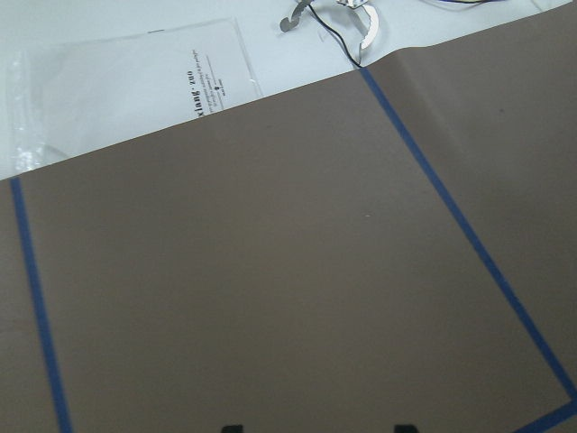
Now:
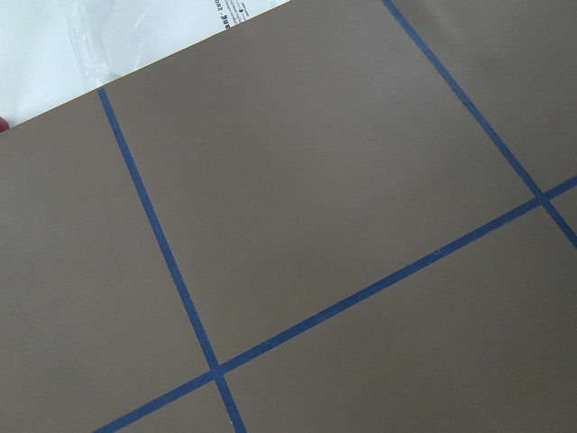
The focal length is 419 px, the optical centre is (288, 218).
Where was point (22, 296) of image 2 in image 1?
out of view
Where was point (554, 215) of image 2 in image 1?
out of view
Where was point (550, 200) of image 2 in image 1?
out of view
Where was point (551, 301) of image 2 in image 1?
out of view
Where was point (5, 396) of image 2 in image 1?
out of view
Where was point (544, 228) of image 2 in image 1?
out of view
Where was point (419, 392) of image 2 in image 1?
out of view
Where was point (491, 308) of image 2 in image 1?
out of view
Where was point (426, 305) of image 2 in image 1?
out of view
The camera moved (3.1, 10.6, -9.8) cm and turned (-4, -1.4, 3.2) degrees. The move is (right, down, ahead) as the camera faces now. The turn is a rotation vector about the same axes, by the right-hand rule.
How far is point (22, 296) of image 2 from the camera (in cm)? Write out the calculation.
In image 1: out of view, so can't triangulate
Depth by eye ~ 47.6 cm
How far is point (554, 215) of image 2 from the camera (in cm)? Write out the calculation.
In image 1: out of view, so can't triangulate
Depth by eye ~ 46.0 cm
